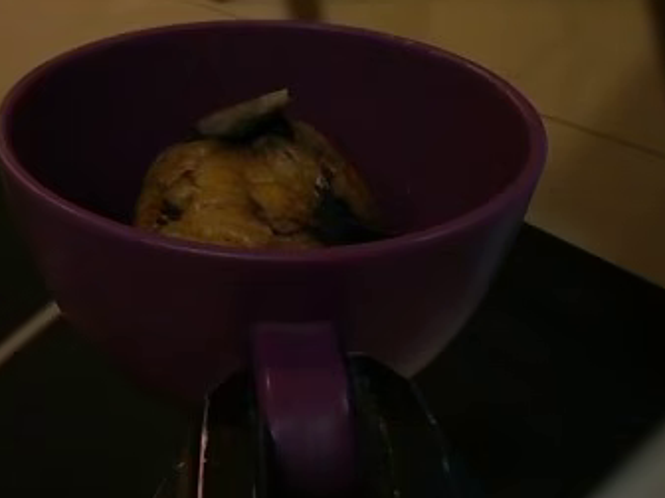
(1) I need to know: is the spot at (113, 350) over 5 cm from the camera?
Solution: Yes
(2) What depth does the camera see the purple cup at (268, 208) at?
Solution: Its depth is about 15.1 cm.
(3) what's the gap in depth from the spot at (363, 265) to the spot at (386, 176)
Solution: My estimate is 7.9 cm.
(4) Estimate the true distance between the spot at (113, 350) and the spot at (24, 214).
Solution: I'd say 2.7 cm.
(5) What distance separates the purple cup at (268, 208) from the spot at (206, 163)?
Solution: 1.7 cm
(6) Report the depth value at the spot at (380, 419).
Solution: The spot at (380, 419) sits about 8.6 cm away.
